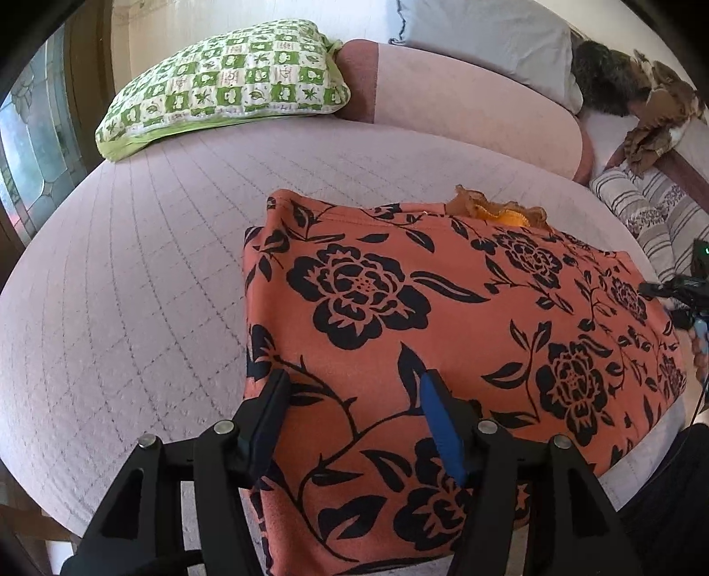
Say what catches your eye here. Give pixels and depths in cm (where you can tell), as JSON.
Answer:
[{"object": "grey pillow", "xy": [488, 40]}, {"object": "pink bolster", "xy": [465, 102], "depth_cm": 48.6}, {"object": "pale pink quilted bed", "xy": [133, 288], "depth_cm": 16.8}]

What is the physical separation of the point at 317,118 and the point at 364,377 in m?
0.53

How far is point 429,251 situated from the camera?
19.3cm

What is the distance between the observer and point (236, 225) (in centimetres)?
22.5

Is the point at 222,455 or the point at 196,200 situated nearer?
the point at 222,455

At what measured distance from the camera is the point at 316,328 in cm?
14.0

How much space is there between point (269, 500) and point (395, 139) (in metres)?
0.53

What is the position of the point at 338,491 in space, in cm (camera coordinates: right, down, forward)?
(-0.6, 7.6, 9.1)

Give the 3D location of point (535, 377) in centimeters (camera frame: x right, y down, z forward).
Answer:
(10.8, 4.4, 13.2)

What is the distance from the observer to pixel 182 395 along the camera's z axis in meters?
0.13

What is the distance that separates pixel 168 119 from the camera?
1.014 ft

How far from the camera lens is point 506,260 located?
205mm

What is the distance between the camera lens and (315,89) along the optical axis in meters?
0.38

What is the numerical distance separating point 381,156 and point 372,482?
400 mm

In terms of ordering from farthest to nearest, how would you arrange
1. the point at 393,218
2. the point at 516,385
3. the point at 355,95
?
the point at 355,95 → the point at 393,218 → the point at 516,385

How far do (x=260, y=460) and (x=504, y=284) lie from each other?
19.2cm

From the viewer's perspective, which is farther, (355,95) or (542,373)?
(355,95)

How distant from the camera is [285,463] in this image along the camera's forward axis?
9.5 cm
